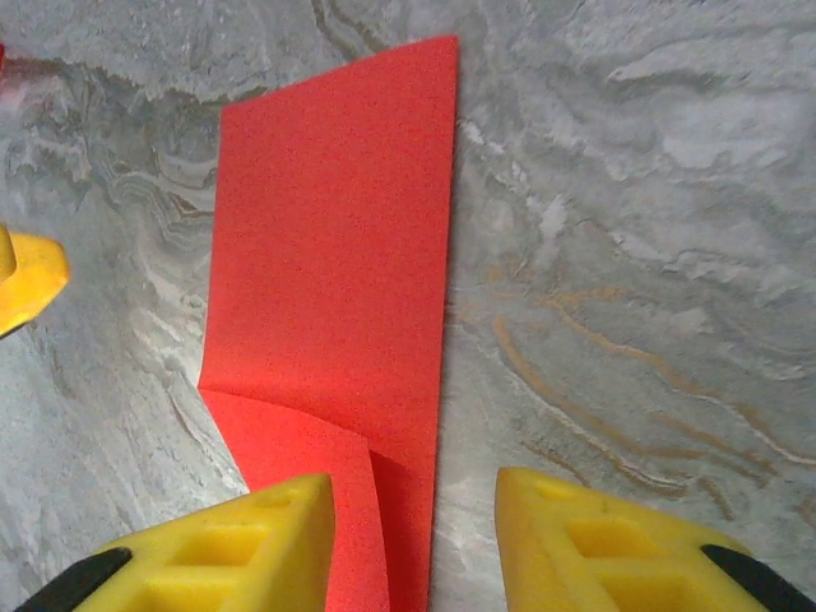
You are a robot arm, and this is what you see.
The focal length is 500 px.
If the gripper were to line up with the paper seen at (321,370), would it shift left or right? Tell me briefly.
It's left for the paper seen at (321,370).
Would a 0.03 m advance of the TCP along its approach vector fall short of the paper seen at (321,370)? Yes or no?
Yes
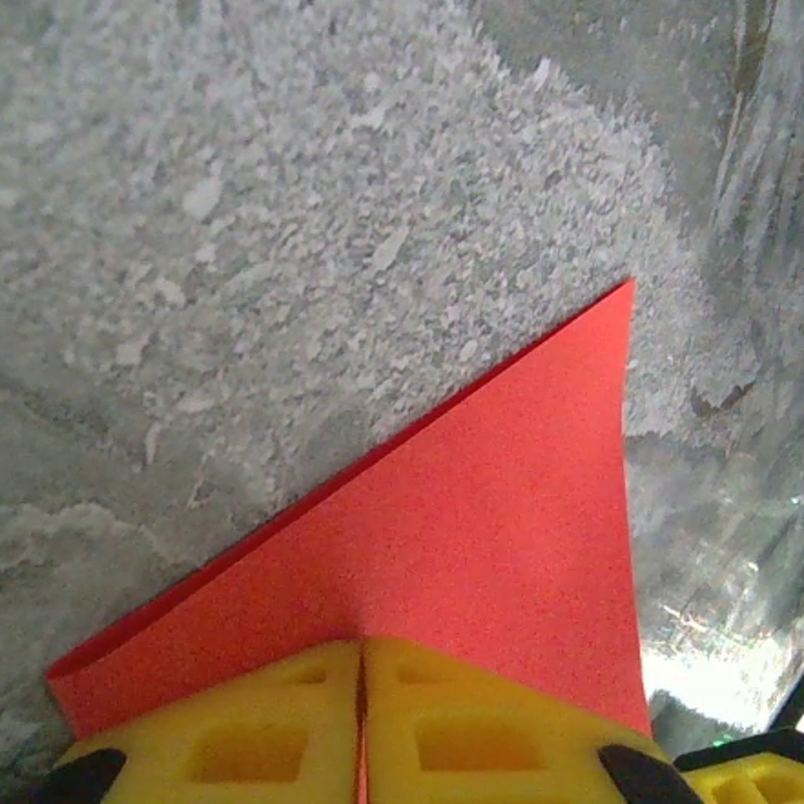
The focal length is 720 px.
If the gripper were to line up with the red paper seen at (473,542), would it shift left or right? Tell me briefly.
It's right for the red paper seen at (473,542).
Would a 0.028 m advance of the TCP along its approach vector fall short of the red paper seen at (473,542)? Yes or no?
No
